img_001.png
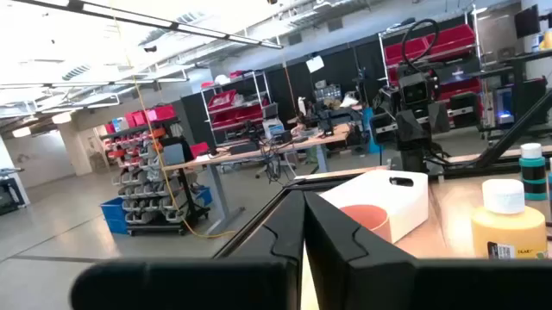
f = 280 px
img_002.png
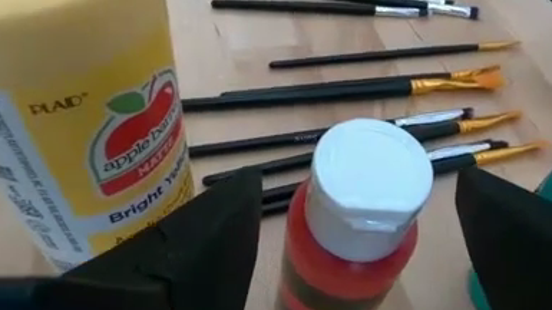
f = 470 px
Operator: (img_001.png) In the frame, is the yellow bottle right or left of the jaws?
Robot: right
